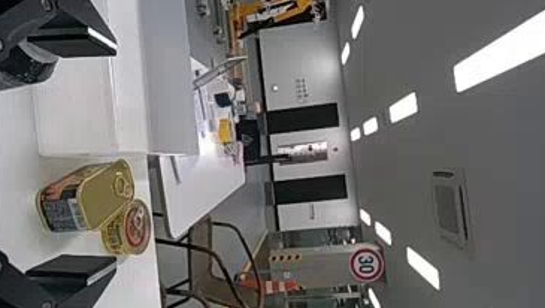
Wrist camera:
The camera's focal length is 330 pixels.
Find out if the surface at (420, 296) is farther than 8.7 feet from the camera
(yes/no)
yes
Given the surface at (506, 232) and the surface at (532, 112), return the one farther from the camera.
the surface at (506, 232)
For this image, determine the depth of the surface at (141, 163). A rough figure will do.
2 feet
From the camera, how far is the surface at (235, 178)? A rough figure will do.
6 feet
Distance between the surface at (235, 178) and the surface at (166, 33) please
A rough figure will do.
4 feet
